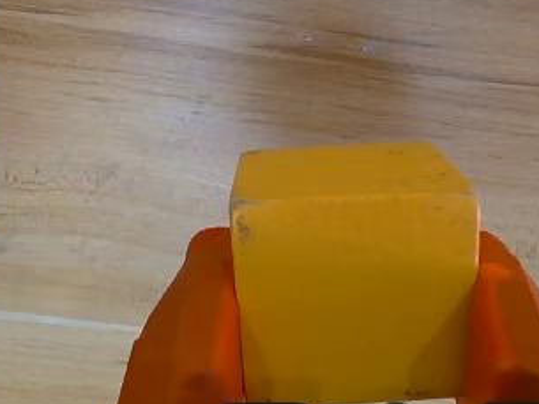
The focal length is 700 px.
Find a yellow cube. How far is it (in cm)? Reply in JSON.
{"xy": [356, 239], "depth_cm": 11.3}
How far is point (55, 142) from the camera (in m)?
0.20
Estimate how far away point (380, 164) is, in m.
0.13
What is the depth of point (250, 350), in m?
0.12
